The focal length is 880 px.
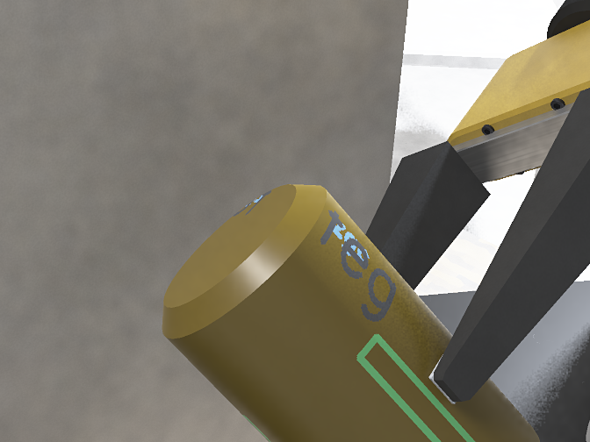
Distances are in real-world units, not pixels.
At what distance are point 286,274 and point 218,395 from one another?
0.26m

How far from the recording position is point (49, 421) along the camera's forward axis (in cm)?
39.5

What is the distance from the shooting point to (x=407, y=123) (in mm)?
2336

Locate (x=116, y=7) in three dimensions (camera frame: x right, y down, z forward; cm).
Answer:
(-6.7, -8.0, 32.4)

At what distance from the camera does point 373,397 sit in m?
0.23

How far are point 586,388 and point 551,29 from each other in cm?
34.1

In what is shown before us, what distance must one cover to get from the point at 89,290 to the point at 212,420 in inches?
5.28

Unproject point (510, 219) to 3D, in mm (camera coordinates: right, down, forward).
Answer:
(475, -3, 1949)

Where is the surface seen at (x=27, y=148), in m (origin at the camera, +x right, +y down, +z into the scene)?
(-0.100, -0.027, 0.325)

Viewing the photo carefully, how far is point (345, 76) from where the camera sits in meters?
0.42

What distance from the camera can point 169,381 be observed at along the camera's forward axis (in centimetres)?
43.8

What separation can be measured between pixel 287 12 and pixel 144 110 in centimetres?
7.9

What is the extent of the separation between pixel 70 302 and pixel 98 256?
2.3 centimetres

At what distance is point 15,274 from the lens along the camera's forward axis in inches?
13.64

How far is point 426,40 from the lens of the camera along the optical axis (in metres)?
1.58

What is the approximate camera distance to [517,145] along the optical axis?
1.085 feet

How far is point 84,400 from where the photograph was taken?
0.40m

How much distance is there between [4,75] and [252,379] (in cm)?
15.0
